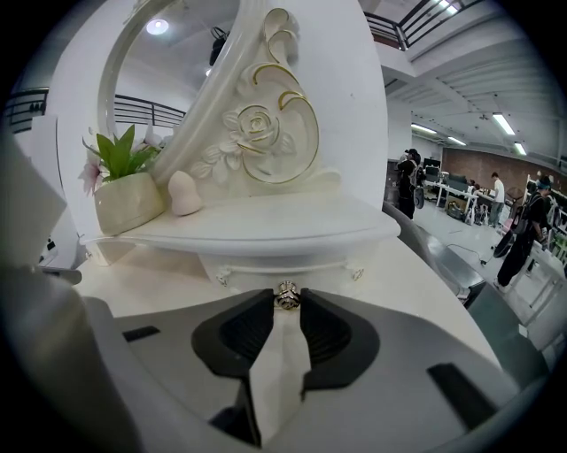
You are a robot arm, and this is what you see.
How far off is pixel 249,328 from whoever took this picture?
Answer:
Roughly 74mm
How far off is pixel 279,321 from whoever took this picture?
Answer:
Roughly 123mm
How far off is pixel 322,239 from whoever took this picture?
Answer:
Roughly 83mm
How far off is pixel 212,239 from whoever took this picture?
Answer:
Roughly 91mm
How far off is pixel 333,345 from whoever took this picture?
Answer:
Roughly 62mm
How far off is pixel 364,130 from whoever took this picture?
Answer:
Roughly 185mm
